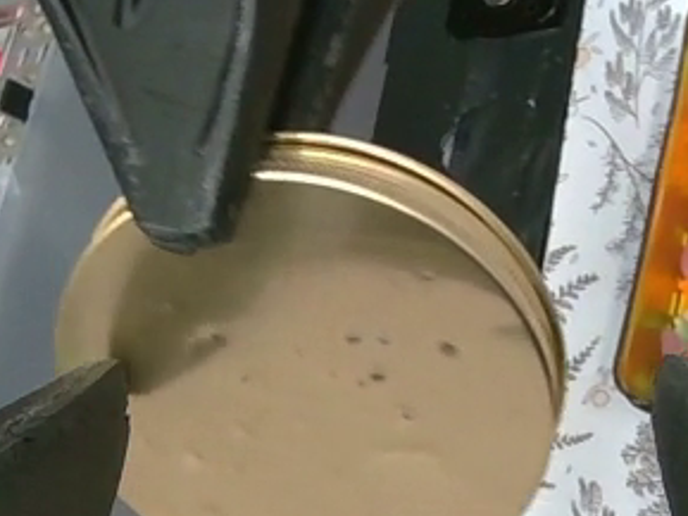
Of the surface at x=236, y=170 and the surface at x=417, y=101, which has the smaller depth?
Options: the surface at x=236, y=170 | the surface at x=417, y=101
the surface at x=236, y=170
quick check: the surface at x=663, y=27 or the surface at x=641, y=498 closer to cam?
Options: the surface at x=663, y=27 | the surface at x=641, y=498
the surface at x=641, y=498
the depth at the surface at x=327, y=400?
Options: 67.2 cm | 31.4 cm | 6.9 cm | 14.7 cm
14.7 cm
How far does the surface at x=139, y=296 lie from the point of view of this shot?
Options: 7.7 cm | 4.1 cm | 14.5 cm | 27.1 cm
14.5 cm
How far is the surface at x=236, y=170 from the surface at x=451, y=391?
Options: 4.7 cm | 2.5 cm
4.7 cm
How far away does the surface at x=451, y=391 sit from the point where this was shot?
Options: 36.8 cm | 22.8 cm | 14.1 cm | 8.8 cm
14.1 cm
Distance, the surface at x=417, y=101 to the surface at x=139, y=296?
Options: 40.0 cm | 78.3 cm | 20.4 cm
40.0 cm
